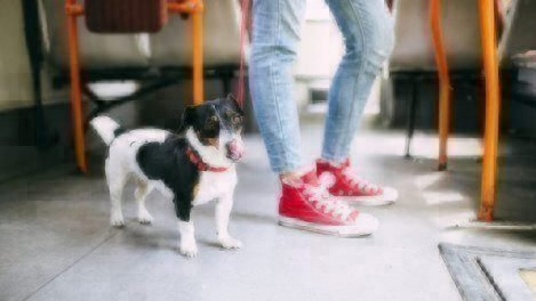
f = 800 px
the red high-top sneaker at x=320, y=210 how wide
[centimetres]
10.9 cm
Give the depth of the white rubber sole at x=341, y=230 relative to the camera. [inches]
78.9 in
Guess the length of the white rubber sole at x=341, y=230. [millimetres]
250 mm
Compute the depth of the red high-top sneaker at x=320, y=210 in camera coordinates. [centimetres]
203.9 cm
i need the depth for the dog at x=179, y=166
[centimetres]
189.4 cm
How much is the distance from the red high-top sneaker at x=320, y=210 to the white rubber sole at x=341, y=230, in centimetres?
7.9 cm
